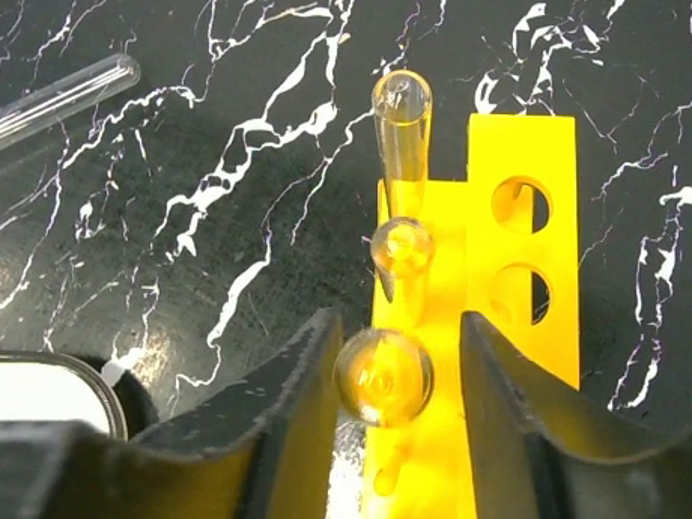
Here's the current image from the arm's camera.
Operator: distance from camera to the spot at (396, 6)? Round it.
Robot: Approximately 33 cm.
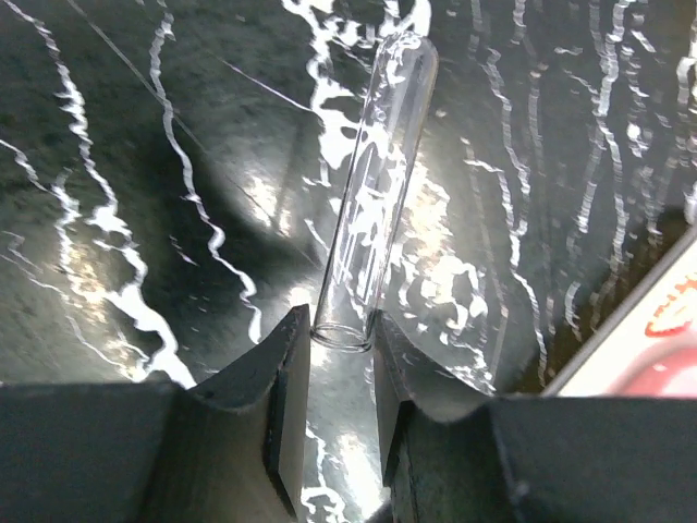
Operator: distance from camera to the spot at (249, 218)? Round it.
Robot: Approximately 16 cm.
